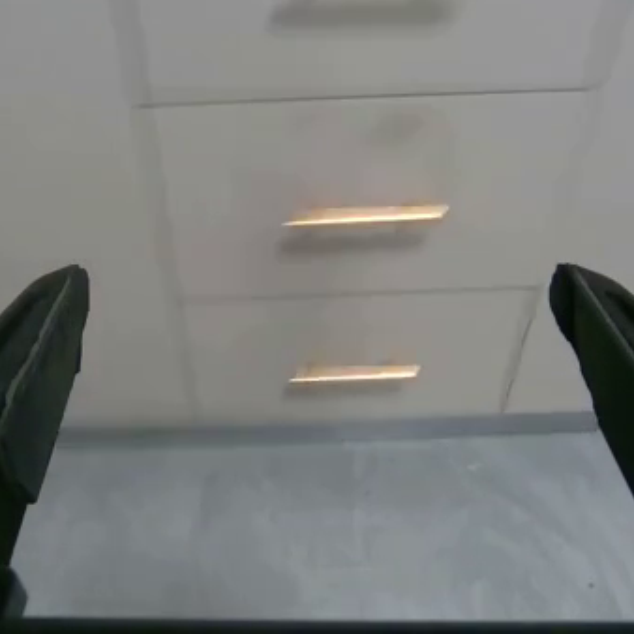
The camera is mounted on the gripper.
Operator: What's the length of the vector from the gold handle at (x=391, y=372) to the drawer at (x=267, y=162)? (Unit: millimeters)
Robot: Just about 352 millimeters.
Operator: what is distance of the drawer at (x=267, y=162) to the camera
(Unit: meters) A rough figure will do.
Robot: 0.61 meters or so.
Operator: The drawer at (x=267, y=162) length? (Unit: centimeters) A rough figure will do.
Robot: Maybe 41 centimeters.
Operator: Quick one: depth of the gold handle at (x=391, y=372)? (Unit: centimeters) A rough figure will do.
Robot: Roughly 82 centimeters.
